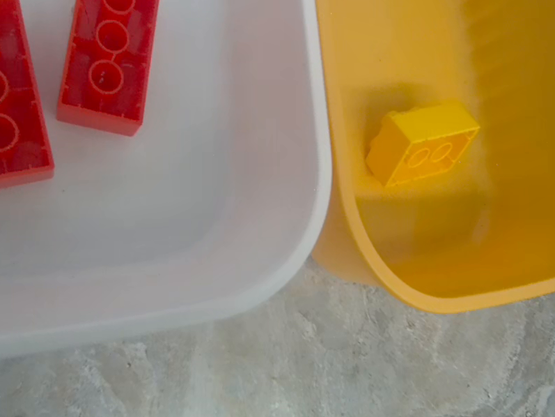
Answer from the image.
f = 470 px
Operator: Using clock directions with 12 straight ahead, is the yellow tub at pixel (494,293) nearer 9 o'clock or 3 o'clock for someone behind the camera facing the same way?
Robot: 3 o'clock.
Operator: Is the yellow tub at pixel (494,293)'s pixel x-coordinate less than half the image width?
Robot: No.
